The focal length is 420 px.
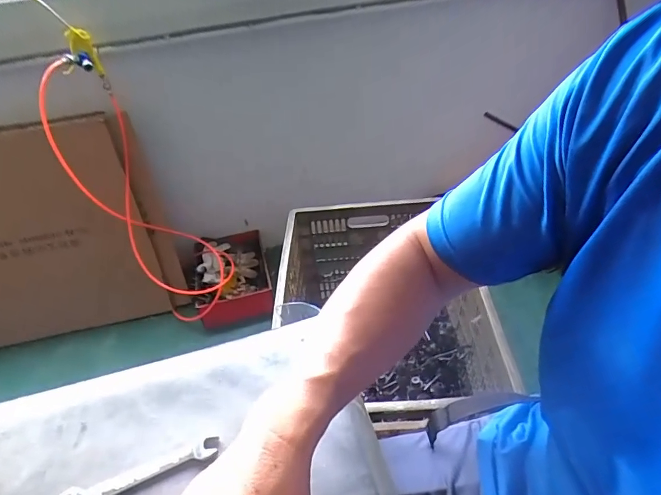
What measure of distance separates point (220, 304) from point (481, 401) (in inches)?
44.72

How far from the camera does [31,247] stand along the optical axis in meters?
1.359

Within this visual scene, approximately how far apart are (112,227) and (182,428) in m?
1.177

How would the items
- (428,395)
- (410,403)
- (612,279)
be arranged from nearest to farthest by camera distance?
(612,279) < (410,403) < (428,395)

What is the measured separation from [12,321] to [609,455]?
1762 mm

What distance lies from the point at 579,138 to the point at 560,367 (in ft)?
0.580

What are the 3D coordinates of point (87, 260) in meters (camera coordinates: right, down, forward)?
(-0.826, 0.043, 1.424)

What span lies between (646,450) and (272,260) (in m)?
1.535

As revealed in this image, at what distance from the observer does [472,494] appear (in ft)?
1.390

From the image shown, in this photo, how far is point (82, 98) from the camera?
1.167 metres

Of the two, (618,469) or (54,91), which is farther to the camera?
(54,91)

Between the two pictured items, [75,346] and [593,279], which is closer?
[593,279]

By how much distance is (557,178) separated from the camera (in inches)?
10.80

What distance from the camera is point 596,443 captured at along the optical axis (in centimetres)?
30.1

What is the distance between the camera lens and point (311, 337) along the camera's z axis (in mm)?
486

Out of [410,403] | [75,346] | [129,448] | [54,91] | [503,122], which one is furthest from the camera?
[503,122]

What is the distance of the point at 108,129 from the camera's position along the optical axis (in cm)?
121.8

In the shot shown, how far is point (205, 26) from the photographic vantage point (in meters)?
0.779

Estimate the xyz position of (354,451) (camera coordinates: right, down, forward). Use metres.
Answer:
(0.022, 0.190, 0.390)

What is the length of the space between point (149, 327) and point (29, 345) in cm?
43.6

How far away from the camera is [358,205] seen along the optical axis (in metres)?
1.273

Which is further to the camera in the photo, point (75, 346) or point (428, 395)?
point (75, 346)

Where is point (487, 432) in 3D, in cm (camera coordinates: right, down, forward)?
(16.6, 19.5, 44.2)
